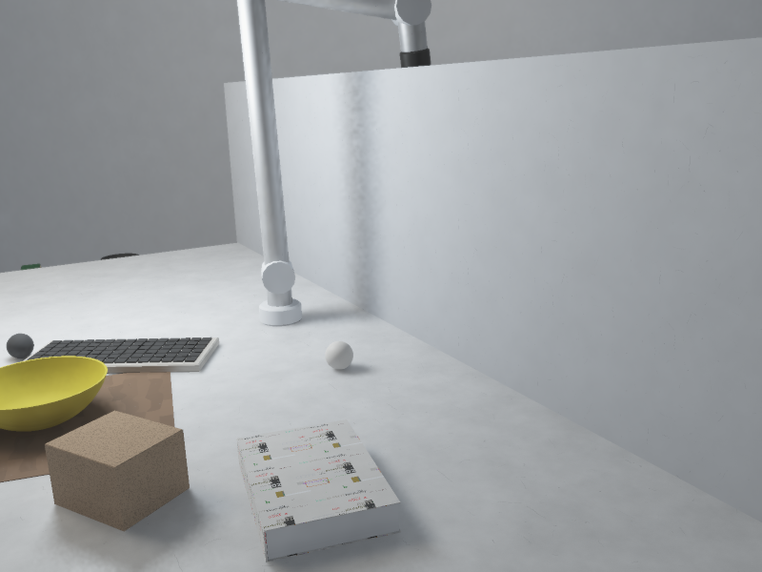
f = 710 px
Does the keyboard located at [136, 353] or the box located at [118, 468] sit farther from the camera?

The keyboard

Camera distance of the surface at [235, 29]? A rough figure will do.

3.42 m

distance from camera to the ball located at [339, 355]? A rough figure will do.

1.11 m

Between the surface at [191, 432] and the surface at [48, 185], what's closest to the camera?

The surface at [191, 432]

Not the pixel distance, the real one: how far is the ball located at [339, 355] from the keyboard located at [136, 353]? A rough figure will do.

0.35 m

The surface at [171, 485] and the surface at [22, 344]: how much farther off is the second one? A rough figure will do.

0.43 m

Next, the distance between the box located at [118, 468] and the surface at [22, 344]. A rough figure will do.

0.61 m

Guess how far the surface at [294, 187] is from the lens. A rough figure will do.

1.67 m

